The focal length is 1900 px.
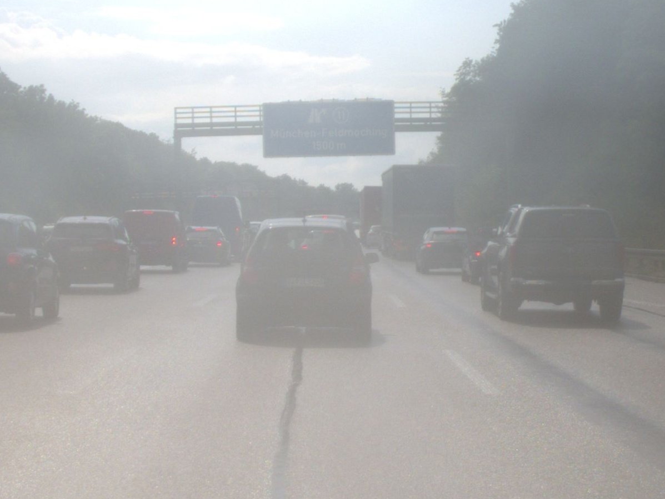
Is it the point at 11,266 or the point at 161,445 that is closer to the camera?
the point at 161,445

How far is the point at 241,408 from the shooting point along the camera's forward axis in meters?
15.5

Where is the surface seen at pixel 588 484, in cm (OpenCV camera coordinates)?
(151, 137, 1120)

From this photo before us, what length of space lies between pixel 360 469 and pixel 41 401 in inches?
201

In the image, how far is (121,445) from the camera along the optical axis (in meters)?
12.6

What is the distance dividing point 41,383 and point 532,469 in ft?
24.0

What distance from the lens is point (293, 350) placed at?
22.4 metres

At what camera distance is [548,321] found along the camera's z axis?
28.9 metres

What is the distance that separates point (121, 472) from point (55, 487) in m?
0.68

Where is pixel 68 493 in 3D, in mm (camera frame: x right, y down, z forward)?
(-1457, 1336, 10497)

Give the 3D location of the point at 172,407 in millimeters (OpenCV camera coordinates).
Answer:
(-1302, 1271, 15488)

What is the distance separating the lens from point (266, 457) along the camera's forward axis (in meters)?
12.6

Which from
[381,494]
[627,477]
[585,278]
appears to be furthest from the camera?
[585,278]

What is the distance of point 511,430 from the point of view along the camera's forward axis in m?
13.9

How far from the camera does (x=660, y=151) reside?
76149 millimetres

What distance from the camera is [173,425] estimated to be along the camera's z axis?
14.3 metres

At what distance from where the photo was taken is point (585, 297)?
28.7 metres

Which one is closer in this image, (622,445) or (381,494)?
(381,494)

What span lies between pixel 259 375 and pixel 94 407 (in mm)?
3971

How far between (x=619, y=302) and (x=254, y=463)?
17464 millimetres

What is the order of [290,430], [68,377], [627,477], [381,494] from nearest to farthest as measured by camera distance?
1. [381,494]
2. [627,477]
3. [290,430]
4. [68,377]

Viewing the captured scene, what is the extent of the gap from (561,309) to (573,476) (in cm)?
1730

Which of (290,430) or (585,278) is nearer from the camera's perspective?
(290,430)
